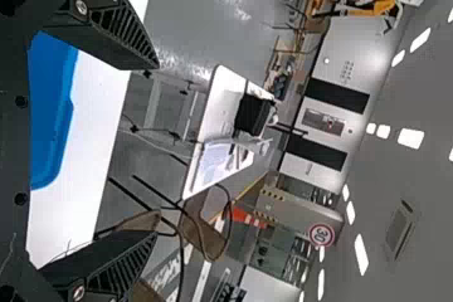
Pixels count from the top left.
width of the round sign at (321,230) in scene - 0.440 metres
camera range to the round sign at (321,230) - 5.065 metres
